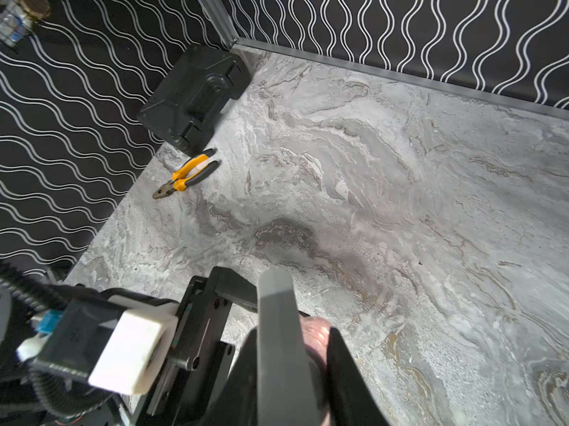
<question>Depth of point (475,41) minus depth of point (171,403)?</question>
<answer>0.174 m</answer>
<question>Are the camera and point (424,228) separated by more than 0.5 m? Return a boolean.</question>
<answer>false</answer>
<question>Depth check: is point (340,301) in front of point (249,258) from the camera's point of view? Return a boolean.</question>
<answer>true</answer>
